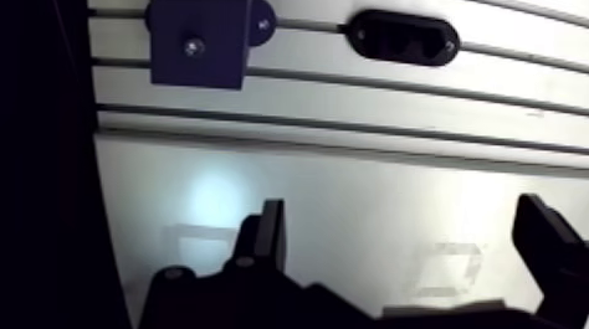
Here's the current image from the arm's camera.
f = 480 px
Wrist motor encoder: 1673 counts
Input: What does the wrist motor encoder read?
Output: 1673 counts
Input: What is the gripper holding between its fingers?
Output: Nothing
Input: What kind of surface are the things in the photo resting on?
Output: They are on a pale, shiny, metallic-looking work surface.
Input: What's the range from the camera to the blue block at (200,31), in inches? Number only.
Output: 13.7
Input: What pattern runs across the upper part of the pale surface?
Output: Long, dark parallel grooves run across it.
